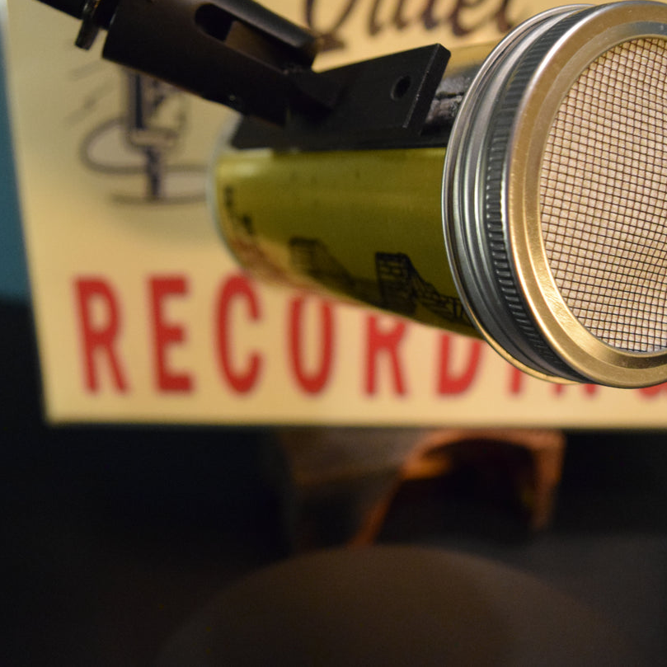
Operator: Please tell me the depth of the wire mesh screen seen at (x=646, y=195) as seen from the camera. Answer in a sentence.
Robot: The estimated depth of the wire mesh screen seen at (x=646, y=195) from the camera is 6 inches.
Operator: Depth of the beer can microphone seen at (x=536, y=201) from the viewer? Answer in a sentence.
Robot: The estimated depth of the beer can microphone seen at (x=536, y=201) from the camera is 6 inches.
